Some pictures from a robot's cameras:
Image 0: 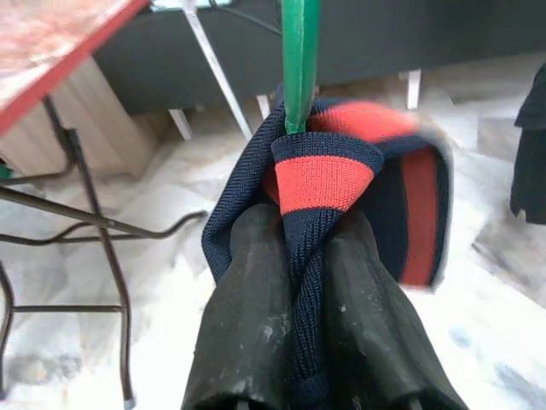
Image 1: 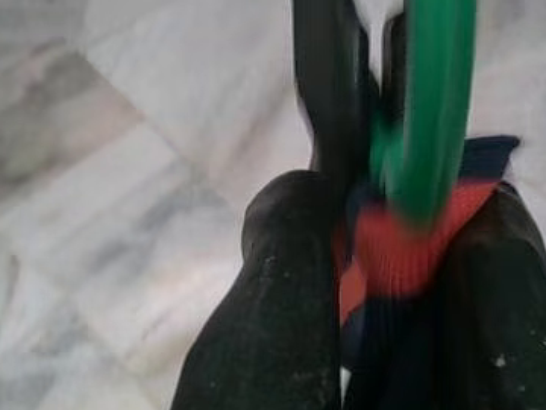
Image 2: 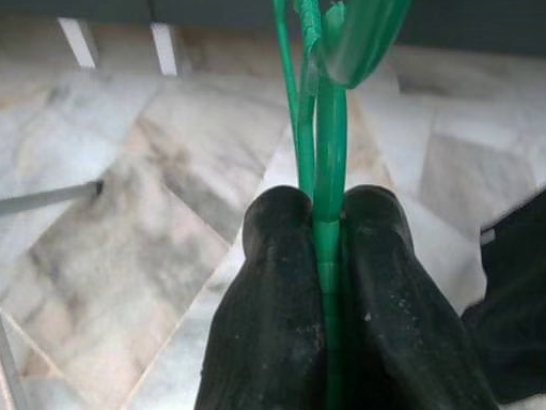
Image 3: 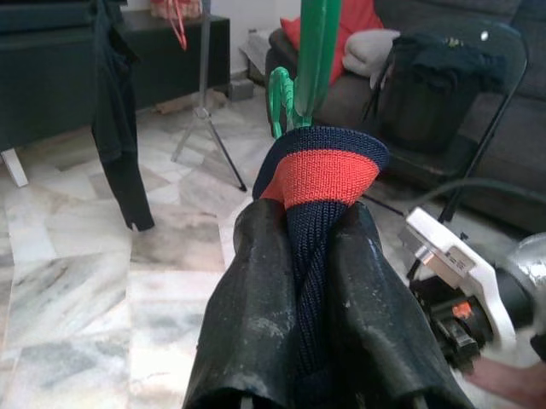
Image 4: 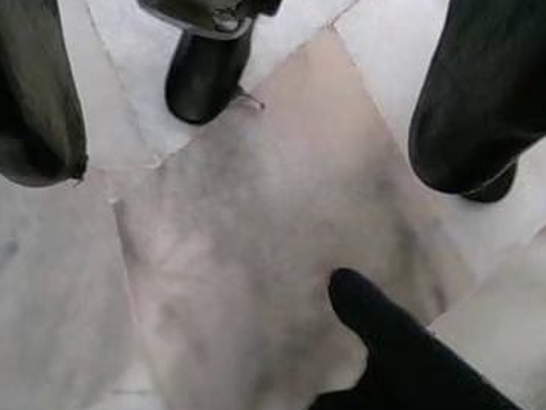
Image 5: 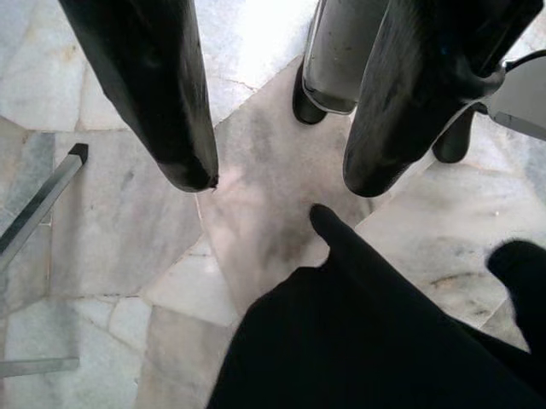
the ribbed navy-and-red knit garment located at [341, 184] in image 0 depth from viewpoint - 72 mm.
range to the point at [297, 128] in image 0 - 78 mm.
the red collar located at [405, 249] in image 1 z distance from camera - 73 mm.
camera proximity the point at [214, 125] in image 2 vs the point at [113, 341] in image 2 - The point at [113, 341] in image 2.
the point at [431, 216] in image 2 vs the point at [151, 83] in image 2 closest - The point at [431, 216] in image 2.
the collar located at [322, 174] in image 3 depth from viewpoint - 76 mm.
